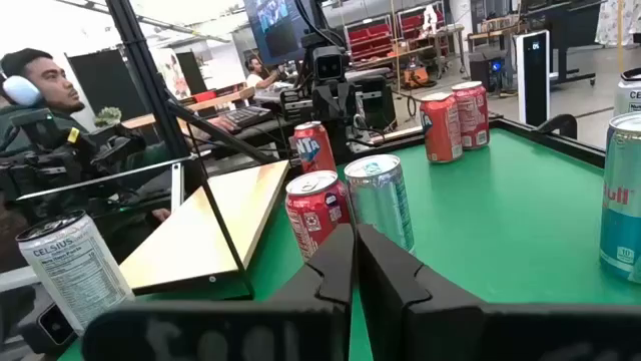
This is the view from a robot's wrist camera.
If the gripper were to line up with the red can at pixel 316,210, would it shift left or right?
left
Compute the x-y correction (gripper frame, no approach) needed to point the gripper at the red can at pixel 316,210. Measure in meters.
left by 0.018, down by 0.075
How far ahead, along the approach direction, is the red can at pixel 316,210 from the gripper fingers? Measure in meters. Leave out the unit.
0.180
